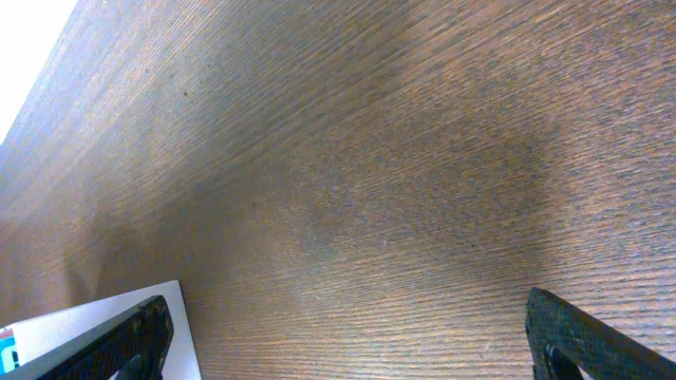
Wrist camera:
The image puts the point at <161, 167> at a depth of 26.3 centimetres.
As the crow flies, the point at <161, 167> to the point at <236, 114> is 9.6 centimetres.
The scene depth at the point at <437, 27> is 13.6 centimetres.
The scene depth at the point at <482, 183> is 12.9 centimetres.
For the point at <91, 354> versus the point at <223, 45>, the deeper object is the point at <223, 45>.
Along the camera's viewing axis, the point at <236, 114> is 20.9 centimetres out.
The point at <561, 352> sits 7.3 centimetres from the camera.
